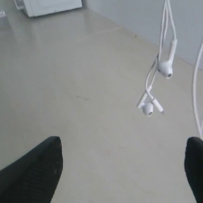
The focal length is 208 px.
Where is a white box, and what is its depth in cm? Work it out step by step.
Position in the image: (52, 6)
Opposite edges: (17, 8), (76, 8)
Size in pixels = 76 - 17 = 59 px
Real size: about 31.7 cm
Distance from the camera = focal length * real size / size in pixels = 208 * 31.7 / 59 = 111.8 cm
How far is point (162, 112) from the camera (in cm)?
44.9
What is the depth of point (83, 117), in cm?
49.5
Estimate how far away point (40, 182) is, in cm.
9.2
